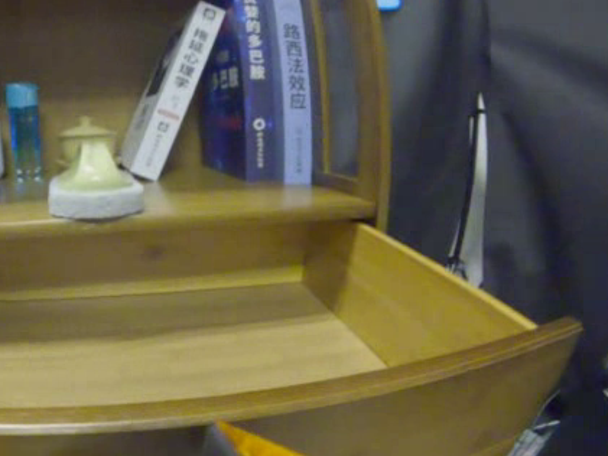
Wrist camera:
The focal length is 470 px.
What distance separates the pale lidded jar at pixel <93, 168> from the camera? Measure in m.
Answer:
About 0.327 m from the camera.
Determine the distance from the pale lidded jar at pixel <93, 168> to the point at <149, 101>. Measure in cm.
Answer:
~27.6 cm
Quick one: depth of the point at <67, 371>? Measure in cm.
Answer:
31.5 cm, roughly.
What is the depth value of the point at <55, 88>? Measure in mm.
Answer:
588 mm from the camera.
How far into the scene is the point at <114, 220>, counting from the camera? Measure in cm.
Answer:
Close to 32.9 cm.
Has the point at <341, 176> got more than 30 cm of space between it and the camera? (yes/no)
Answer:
Yes.
